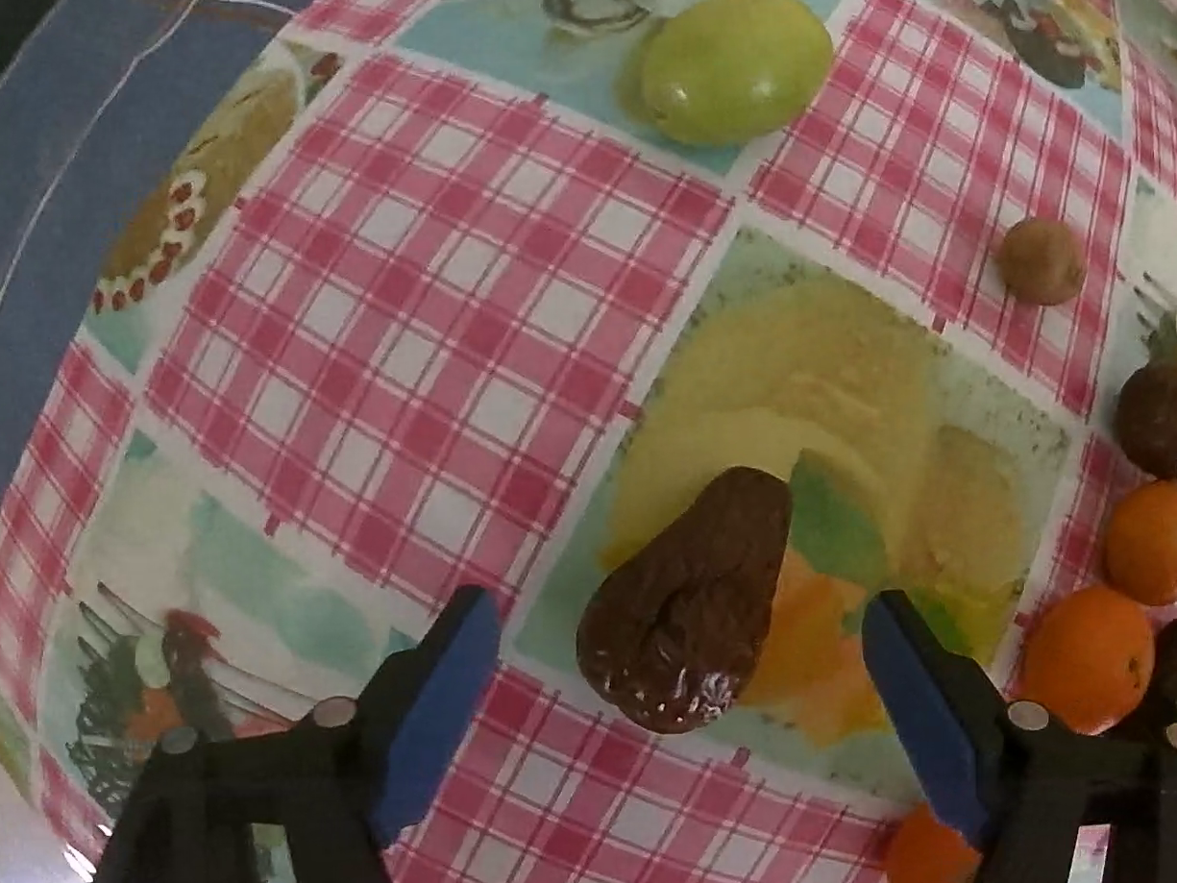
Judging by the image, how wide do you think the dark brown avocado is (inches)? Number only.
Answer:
1.1
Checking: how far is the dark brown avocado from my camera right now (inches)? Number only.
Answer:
3.8
